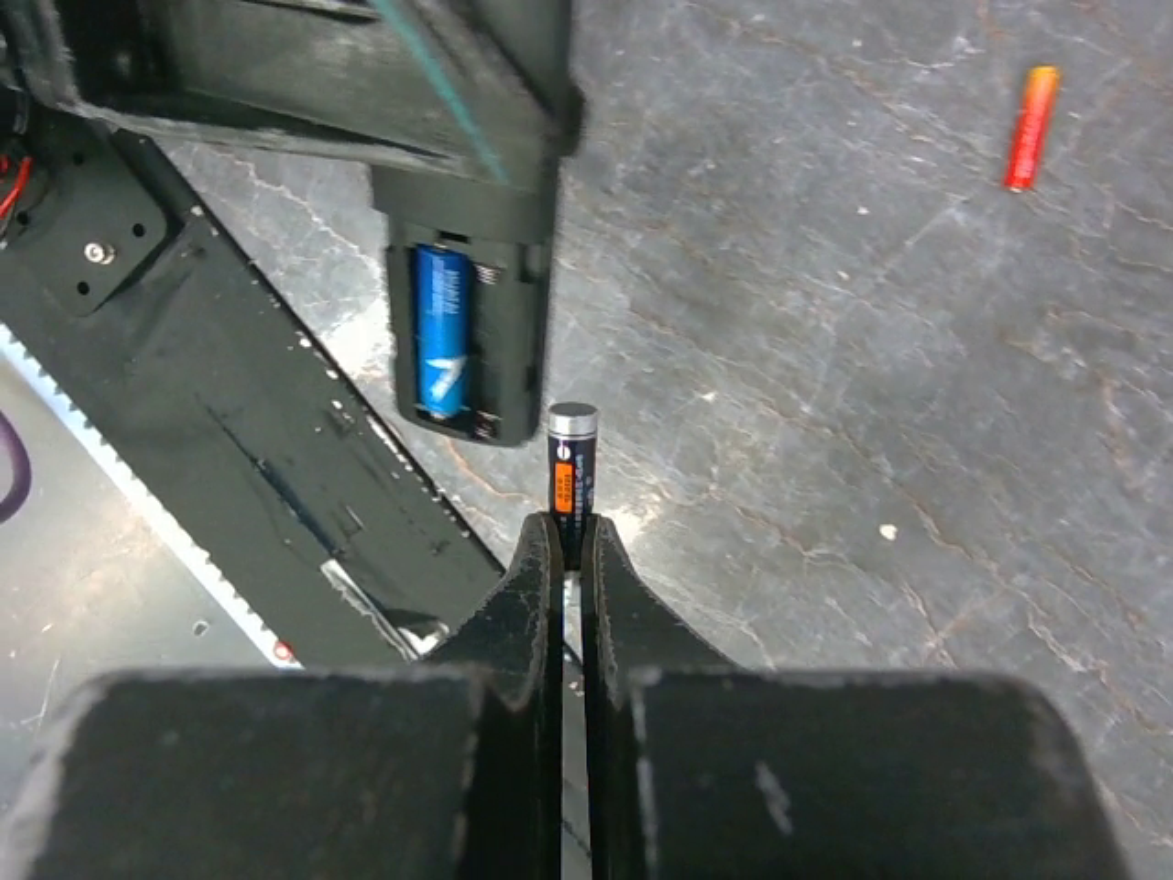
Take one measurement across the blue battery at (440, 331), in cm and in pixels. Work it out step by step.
True size ≈ 1.1 cm
Edge pixels: (418, 331), (466, 331)
Apparent size = 466 − 418 = 48 px
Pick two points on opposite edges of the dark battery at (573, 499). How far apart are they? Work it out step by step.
True size ≈ 3.3 cm
Edge pixels: (573, 404), (573, 569)
Apparent size = 569 − 404 = 165 px
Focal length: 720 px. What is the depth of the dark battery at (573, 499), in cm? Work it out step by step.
Distance from the camera = focal length × true size ÷ apparent size = 720 × 3.3 ÷ 165 = 14.4 cm
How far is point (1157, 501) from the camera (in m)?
0.296
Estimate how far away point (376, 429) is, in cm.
33.3
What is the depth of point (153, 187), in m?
0.322
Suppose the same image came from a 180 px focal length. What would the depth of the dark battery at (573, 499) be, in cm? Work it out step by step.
Distance from the camera = focal length × true size ÷ apparent size = 180 × 3.3 ÷ 165 = 3.6 cm
